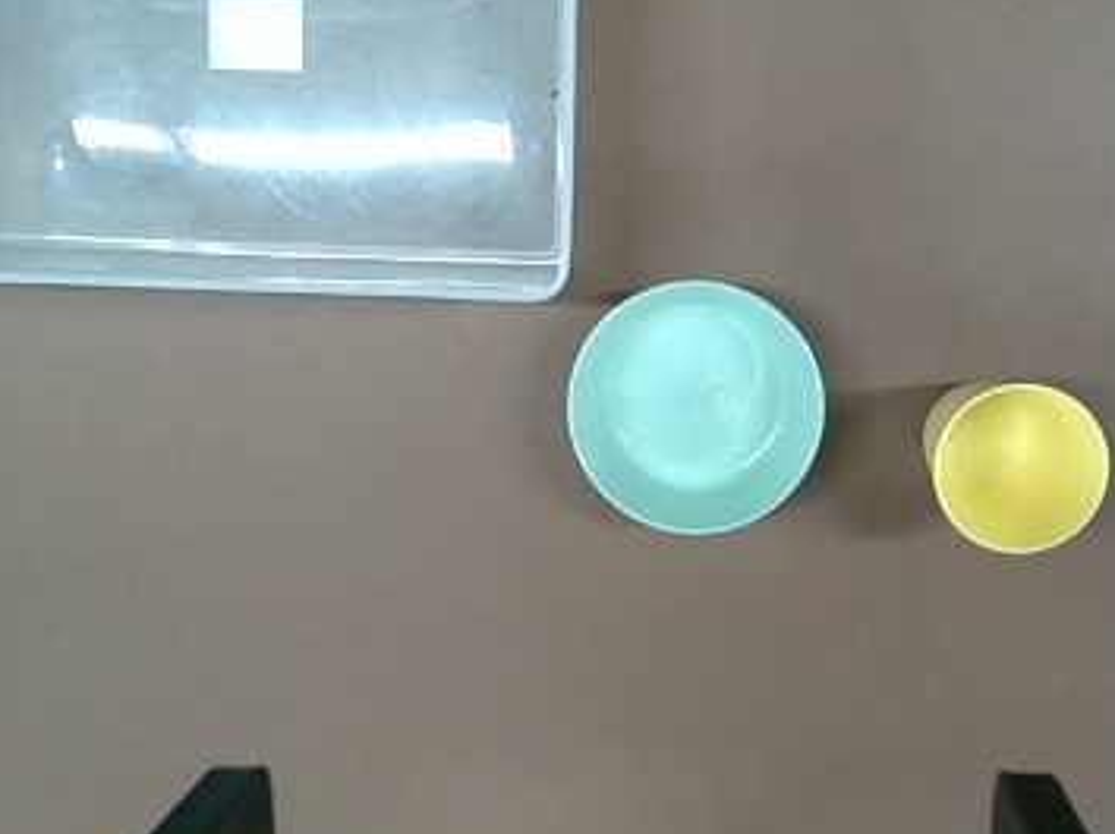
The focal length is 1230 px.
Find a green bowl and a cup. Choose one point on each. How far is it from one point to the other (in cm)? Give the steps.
Green bowl: pixel (694, 394), depth ≈ 61.4 cm
Cup: pixel (1018, 457), depth ≈ 59.0 cm
Difference across the image ≈ 16.0 cm
Depth difference = 61.4 - 59.0 = 2.4 cm
Distance = sqrt(difference across the image^2 + depth difference^2) = sqrt(16.0^2 + 2.4^2) = 16.2 cm
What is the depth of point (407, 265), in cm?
59.6
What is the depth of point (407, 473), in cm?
61.8
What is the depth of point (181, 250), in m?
0.603
